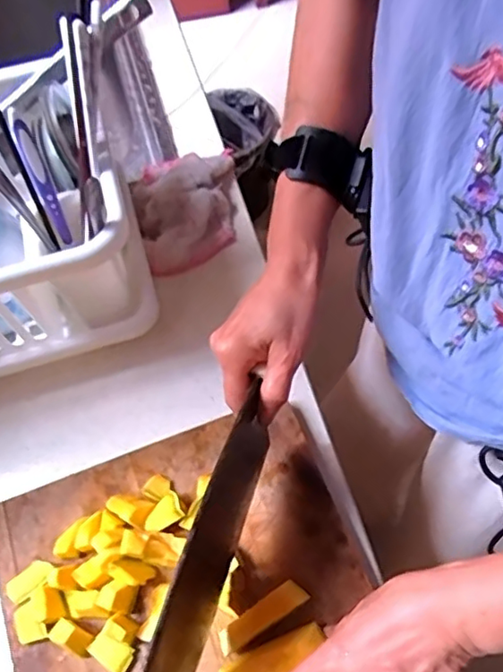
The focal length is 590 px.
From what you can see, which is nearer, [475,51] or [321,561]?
[475,51]

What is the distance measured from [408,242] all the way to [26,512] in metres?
0.38

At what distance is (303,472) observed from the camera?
19.37 inches

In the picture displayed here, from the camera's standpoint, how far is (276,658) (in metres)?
0.40

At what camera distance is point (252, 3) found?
2166 mm

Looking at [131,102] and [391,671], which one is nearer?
[391,671]

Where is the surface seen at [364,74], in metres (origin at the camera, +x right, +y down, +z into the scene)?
(0.075, -0.171, 0.410)

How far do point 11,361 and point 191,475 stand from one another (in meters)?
0.19

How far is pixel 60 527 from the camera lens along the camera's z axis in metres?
0.48

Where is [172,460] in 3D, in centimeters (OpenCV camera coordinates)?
(-6.8, 10.8, 50.5)

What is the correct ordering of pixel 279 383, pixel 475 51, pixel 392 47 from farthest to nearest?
1. pixel 279 383
2. pixel 392 47
3. pixel 475 51

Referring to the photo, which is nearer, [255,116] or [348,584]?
[348,584]

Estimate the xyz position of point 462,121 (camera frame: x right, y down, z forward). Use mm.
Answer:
(89, -89, 259)

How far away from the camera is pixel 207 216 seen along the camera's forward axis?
0.64 m

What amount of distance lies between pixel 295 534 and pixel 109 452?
0.637 ft

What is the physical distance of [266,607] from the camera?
0.42 m

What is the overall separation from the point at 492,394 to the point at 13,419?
438 millimetres

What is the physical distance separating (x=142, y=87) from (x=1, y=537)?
22.52 inches

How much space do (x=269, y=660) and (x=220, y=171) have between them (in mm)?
498

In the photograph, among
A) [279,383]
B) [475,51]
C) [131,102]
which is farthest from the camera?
[131,102]

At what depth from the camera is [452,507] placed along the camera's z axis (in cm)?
53.0

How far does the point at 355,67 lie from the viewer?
0.41m

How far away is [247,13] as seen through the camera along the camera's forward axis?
218.4cm
